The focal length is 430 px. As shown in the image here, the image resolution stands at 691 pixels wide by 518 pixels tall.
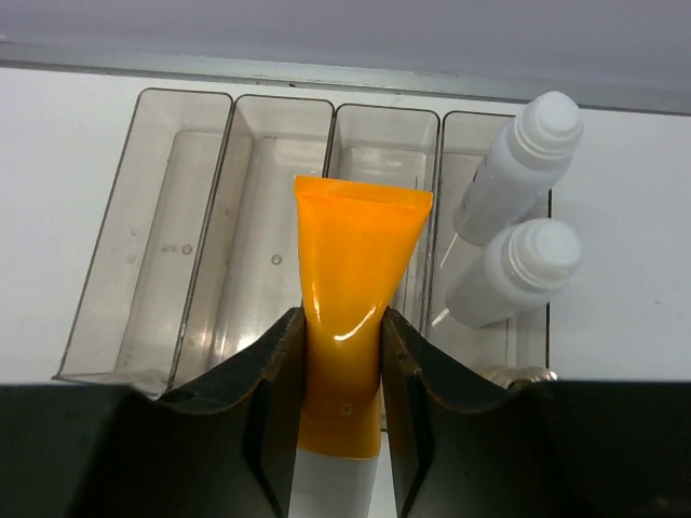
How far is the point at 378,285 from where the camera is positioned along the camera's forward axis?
0.12 metres

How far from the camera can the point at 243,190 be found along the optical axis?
1.215 feet

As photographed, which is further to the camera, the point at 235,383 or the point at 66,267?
the point at 66,267

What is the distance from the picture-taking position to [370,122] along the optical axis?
0.34m

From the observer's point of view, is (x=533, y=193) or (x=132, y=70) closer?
(x=533, y=193)

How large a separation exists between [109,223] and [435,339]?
0.26m

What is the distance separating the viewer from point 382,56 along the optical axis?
0.40 m

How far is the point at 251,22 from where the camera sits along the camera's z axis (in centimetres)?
38.3

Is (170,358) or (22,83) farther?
(22,83)

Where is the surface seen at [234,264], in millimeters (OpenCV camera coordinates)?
(-89, 6, 354)

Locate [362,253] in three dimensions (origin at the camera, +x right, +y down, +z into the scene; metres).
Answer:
(0.006, -0.001, 0.124)

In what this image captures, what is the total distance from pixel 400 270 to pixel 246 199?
0.27 m

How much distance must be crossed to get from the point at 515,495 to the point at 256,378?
57 millimetres

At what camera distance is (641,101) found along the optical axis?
1.260 feet

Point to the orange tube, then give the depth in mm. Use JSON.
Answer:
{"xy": [362, 239], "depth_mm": 123}

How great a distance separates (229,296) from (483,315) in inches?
7.77

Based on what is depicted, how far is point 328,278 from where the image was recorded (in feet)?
0.41

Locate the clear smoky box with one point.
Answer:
(146, 174)

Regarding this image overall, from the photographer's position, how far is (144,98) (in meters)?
0.33
